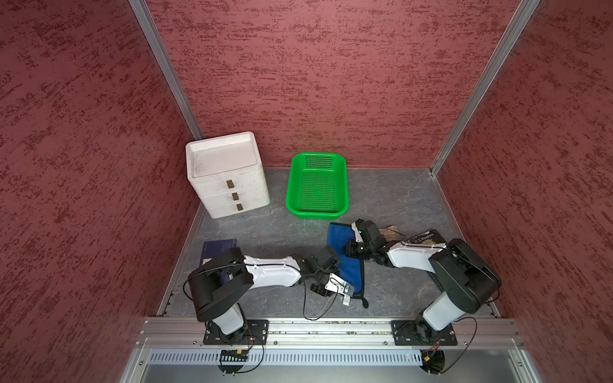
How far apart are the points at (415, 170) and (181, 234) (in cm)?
117.1
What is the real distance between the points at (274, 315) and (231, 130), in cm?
81.3
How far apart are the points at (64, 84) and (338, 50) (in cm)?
75.5
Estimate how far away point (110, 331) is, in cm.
64.6
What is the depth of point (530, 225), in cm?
71.6
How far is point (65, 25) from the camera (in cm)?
51.9
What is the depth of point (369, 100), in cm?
96.1
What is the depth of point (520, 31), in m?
0.75
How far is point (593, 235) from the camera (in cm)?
55.7
